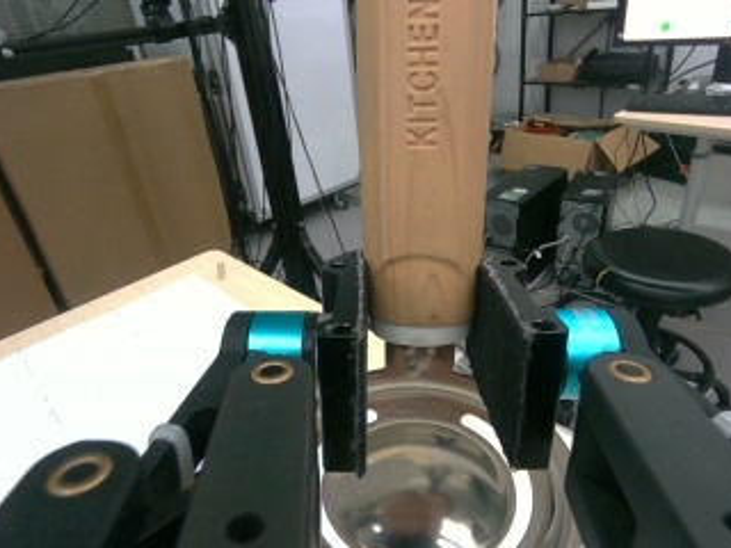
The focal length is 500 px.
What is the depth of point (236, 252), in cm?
239.8
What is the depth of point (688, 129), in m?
1.252
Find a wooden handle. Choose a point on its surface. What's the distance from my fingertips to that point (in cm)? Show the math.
Where the fingertips would meet: at (406, 311), depth ≈ 11.2 cm
Wooden handle: at (426, 39), depth ≈ 8.7 cm
Forward = object depth − fingertip depth = 8.7 − 11.2 = -2.5 cm
Right of the fingertips ≈ 0.1 cm
Down from the fingertips ≈ -5.0 cm
Distance = √(forward² + right² + down²) = √((-2.5)² + 0.1² + (-5.0)²) = 5.6 cm
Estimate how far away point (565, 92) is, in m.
3.293
